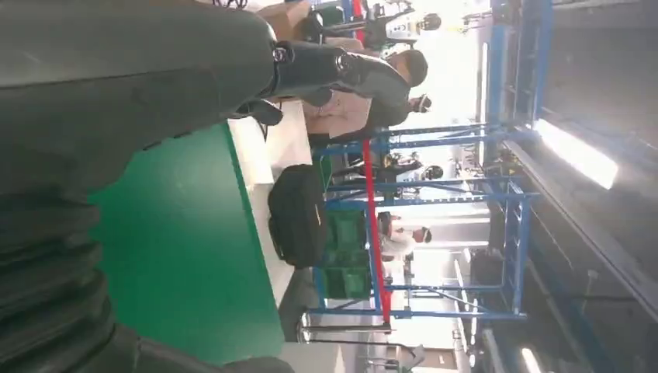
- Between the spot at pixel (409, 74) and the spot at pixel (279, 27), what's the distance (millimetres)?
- Approximately 823 millimetres.
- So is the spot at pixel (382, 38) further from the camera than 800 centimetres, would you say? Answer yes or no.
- No.
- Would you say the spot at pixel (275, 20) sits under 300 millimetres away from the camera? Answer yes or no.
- No.
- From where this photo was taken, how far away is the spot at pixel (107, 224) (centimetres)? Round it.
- Approximately 40 centimetres.
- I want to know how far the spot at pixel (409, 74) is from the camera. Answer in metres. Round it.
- Approximately 1.46 metres.
